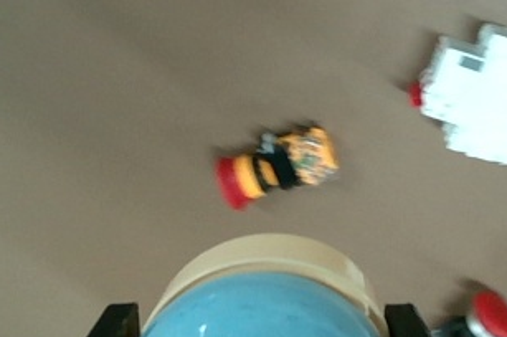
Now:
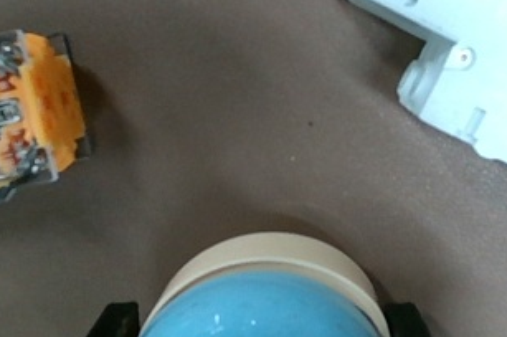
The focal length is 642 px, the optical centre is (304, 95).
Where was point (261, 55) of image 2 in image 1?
[392, 119]
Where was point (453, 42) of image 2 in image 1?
[455, 125]
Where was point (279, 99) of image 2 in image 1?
[401, 133]
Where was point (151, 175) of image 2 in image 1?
[358, 164]
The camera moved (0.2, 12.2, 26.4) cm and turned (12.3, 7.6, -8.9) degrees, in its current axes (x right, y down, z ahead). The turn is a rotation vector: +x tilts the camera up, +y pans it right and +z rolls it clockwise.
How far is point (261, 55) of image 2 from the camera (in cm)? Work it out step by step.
In image 1: (392, 119)
Lens distortion: small
Without the rotation = (392, 119) rotated by (-12.3, -7.6, 8.9) degrees = (292, 266)
Parallax in y = 266 - 55 = 211 px
Pixels from centre = 266 - 95 = 171 px
Depth = (focal length * move down - pixels from centre * move ahead) / parallax = (642 * 12.2 - 171 * 26.4) / 211 = (7832.4 - 4514.4) / 211 = 3318 / 211 = 15.7 cm
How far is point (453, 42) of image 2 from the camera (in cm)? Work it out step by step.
In image 1: (455, 125)
Lens distortion: small
Without the rotation = (455, 125) rotated by (-12.3, -7.6, 8.9) degrees = (354, 281)
Parallax in y = 281 - 42 = 239 px
Pixels from centre = 281 - 95 = 186 px
Depth = (focal length * move down - pixels from centre * move ahead) / parallax = (642 * 12.2 - 186 * 26.4) / 239 = (7832.4 - 4910.4) / 239 = 2922 / 239 = 12.2 cm
